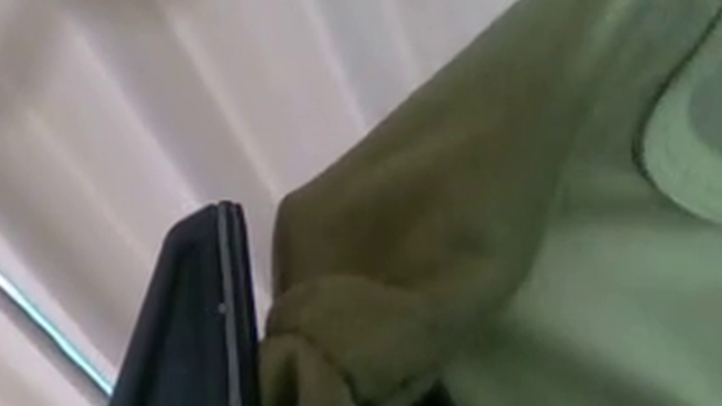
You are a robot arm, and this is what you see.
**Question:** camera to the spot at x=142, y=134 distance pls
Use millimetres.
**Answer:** 688mm

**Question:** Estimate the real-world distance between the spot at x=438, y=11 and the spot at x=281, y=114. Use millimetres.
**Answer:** 168mm

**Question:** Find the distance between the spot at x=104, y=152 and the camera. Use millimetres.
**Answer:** 666mm

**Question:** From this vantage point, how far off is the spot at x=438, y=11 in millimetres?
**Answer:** 796mm

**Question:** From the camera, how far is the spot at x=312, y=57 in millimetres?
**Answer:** 747mm

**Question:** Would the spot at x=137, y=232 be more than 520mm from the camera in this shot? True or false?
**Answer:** true

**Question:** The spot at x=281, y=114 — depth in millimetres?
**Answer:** 764mm

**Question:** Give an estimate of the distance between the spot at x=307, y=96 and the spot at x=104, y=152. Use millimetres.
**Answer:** 195mm

